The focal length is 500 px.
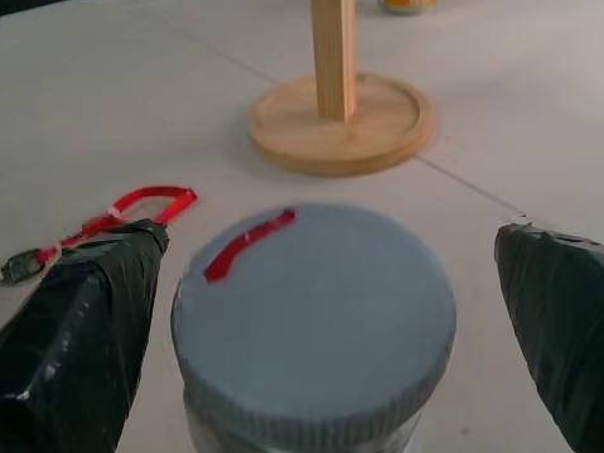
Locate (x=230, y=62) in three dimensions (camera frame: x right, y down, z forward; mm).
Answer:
(-66, -152, 448)

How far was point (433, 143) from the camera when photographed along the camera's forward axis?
318mm

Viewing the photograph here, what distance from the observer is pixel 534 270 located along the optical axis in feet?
0.284

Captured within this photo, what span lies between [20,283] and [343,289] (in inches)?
8.87

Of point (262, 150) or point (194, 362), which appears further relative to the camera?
point (262, 150)

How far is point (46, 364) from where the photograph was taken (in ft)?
0.188

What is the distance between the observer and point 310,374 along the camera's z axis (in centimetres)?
6.9

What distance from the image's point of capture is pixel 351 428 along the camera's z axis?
0.218ft

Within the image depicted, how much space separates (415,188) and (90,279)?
0.238 meters

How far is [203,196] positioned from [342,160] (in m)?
0.085

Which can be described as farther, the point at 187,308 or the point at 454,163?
the point at 454,163

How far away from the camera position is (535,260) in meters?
0.086

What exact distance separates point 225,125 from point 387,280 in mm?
297

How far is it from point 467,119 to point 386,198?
0.340 feet

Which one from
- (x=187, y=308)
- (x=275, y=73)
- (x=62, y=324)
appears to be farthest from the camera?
(x=275, y=73)

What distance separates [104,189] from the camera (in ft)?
1.003

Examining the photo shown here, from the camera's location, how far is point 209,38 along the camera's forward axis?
503 mm

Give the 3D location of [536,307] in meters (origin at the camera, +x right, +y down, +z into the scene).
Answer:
(0.039, 0.013, 0.085)

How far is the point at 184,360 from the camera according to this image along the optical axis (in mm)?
77

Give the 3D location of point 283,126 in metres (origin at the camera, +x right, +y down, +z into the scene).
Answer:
(-0.013, -0.066, 0.326)

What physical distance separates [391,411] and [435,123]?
0.967ft

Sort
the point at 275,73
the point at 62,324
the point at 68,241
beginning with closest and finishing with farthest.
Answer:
the point at 62,324 < the point at 68,241 < the point at 275,73

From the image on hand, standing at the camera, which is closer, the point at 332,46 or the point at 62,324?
the point at 62,324
